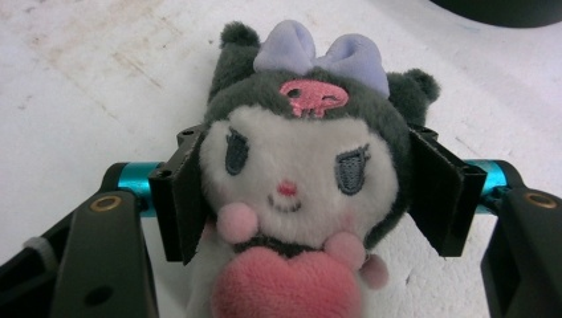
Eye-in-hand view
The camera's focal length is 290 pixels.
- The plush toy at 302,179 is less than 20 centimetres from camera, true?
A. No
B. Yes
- B. Yes
